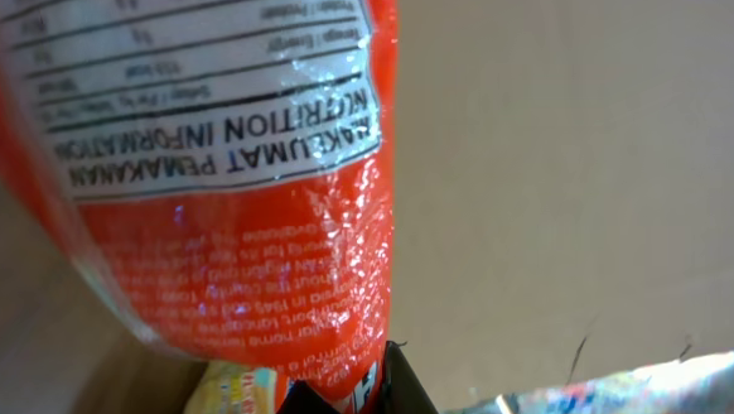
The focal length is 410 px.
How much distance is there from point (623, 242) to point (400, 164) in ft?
0.707

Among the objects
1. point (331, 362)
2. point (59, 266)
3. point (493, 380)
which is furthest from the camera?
point (493, 380)

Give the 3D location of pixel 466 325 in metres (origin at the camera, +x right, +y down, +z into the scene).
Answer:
(0.105, 0.125, 0.435)

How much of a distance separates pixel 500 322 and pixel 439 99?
26.2 cm

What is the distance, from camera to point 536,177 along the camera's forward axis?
32.2 centimetres

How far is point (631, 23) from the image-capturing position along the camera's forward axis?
255mm

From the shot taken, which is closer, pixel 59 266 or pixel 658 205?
pixel 59 266

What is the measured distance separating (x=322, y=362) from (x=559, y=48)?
26.7cm

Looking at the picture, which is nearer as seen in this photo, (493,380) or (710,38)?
(710,38)

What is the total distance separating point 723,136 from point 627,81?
0.093m

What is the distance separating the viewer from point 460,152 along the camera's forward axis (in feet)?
1.015

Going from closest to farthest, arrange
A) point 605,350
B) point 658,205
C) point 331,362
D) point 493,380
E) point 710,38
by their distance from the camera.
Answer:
1. point 331,362
2. point 710,38
3. point 658,205
4. point 605,350
5. point 493,380

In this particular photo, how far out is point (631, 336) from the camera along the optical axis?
0.444 metres

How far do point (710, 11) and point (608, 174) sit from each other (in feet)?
0.385

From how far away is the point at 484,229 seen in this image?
355 millimetres

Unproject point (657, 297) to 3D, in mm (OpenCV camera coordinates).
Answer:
(287, 89, 406)

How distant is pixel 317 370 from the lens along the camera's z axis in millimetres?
70

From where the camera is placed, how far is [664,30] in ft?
0.845

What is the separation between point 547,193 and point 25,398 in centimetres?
34.1

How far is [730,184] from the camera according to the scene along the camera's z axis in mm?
324

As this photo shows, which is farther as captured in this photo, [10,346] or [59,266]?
[59,266]

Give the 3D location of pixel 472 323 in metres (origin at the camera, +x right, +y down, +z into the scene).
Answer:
(0.111, 0.123, 0.434)

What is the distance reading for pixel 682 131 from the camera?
0.297 meters
